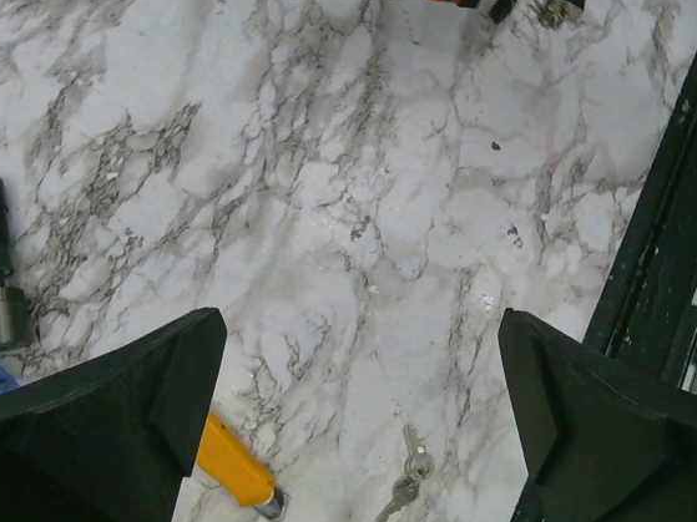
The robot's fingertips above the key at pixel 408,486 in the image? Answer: Yes.
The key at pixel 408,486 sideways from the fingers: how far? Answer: 2.5 centimeters right, roughly.
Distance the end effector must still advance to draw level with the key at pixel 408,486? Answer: Still 2.3 centimeters.
